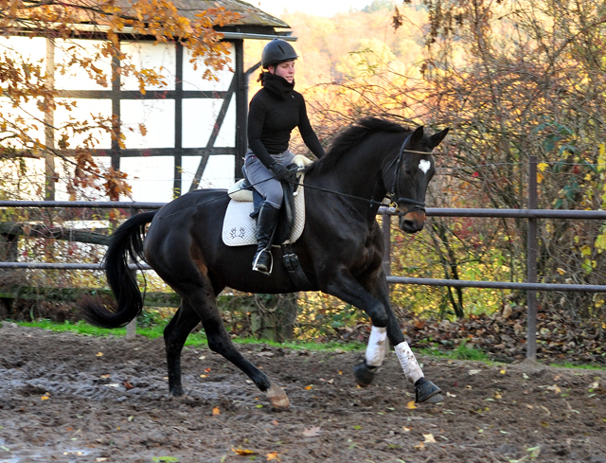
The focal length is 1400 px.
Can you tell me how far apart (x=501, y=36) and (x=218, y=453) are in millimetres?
10364

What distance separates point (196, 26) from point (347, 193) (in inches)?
285

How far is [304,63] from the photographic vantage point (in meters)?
46.9

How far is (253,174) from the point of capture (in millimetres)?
10844

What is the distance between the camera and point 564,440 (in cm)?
835

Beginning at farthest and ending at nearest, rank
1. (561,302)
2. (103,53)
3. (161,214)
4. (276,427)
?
1. (103,53)
2. (561,302)
3. (161,214)
4. (276,427)

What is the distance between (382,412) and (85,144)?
10.4 m

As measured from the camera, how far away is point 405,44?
23687mm

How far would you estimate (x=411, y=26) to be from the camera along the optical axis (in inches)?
752

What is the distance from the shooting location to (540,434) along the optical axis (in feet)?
28.1

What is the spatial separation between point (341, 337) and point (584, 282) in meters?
2.93

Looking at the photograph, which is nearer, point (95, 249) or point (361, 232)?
point (361, 232)

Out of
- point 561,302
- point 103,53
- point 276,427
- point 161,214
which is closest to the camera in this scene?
point 276,427

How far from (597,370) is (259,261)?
11.6 feet

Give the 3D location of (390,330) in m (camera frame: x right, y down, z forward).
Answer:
(0.66, 0.75, 10.51)

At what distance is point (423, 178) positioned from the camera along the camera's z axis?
9664 mm

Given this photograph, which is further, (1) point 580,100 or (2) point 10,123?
(2) point 10,123

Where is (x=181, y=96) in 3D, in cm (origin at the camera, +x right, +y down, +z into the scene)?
(-244, -271, 2800)

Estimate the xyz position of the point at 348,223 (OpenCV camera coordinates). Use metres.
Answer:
(0.34, -0.06, 10.37)

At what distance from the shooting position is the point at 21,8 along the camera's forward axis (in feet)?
51.2

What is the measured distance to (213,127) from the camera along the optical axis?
28.4 m

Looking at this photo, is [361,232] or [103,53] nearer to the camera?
[361,232]

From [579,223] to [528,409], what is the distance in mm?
5115
